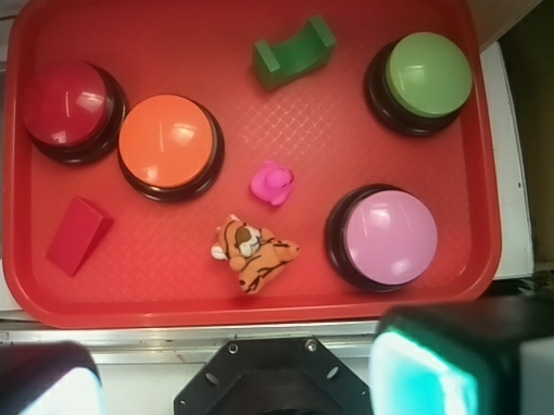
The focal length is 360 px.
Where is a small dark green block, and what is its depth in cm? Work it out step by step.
Pixel: (293, 53)
Opposite edges: (254, 70), (333, 36)
Size in pixels = sqrt((333 - 254)^2 + (70 - 36)^2) = 86 px
Actual size: about 6.9 cm
Depth = focal length * actual size / size in pixels = 360 * 6.9 / 86 = 28.9 cm
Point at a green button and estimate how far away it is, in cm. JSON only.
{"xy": [425, 76], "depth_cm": 27.6}
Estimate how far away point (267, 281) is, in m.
0.296
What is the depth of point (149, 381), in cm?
28.7
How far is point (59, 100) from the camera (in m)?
0.283
